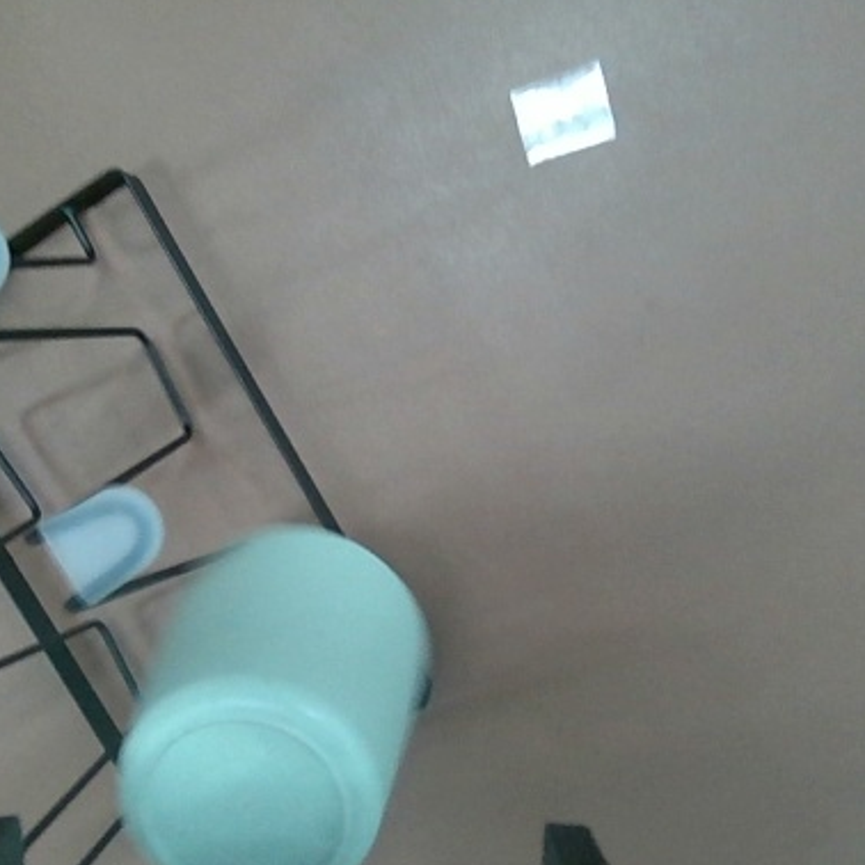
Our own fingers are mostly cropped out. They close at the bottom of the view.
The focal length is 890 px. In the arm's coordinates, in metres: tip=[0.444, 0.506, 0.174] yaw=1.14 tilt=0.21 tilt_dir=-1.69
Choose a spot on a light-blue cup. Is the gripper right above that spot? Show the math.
Light-blue cup: pixel (280, 701)
Spot straight below the gripper: (337, 747)
Error right in the picture ≈ -0.013 m
Error up in the picture ≈ 0.011 m
Picture right, in the arm's axes = (cos(yaw), sin(yaw)) = (cos(1.14), sin(1.14)) = (0.418, 0.909)
Picture up, in the arm's axes = (-sin(yaw), cos(yaw)) = (-0.909, 0.418)
Move = error right · picture right + error up · picture up = -0.013 · (0.418, 0.909) + 0.011 · (-0.909, 0.418) = (-0.015, -0.007) m
New position = tip + move = (0.444, 0.506) + (-0.015, -0.007) = (0.429, 0.499) m
Length of the move = √((-0.015)² + (-0.007)²) = 0.017 m
Lined up (within 0.02 m)? 0.017 < 0.02, so yes
